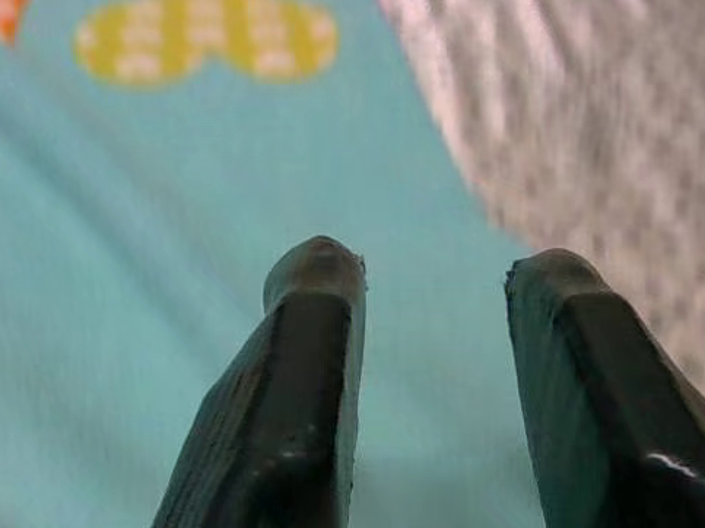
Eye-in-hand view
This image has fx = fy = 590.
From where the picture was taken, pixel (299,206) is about 8.9 inches away.
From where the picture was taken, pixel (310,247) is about 3.9 inches away.
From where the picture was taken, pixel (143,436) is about 6.4 inches away.
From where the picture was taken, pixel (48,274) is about 7.6 inches away.
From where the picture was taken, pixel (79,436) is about 6.3 inches away.
